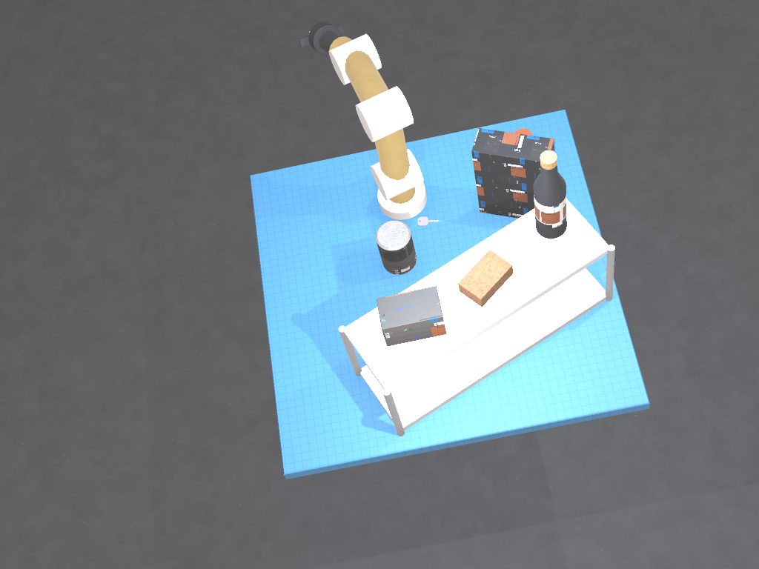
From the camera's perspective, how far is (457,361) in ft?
7.905

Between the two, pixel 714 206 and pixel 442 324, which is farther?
pixel 714 206

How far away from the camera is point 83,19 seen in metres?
3.977

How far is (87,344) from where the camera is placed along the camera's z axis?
3.361 m

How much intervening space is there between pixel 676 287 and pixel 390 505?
3.142ft

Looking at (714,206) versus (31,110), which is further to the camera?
(31,110)

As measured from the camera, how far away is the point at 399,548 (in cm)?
294.4

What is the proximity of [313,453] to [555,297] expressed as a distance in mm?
586

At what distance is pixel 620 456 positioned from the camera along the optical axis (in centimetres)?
297.4

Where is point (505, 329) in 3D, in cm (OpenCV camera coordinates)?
(25.8, 9.1, 242.9)

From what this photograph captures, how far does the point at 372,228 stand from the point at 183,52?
4.961ft

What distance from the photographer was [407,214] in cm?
258.9

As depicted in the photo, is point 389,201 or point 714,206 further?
point 714,206

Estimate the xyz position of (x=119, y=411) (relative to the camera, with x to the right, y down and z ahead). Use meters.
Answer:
(-0.707, 0.346, 3.243)

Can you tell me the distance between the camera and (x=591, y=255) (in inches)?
89.34

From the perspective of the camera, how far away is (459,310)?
2253mm

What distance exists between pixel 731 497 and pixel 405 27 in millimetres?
1765
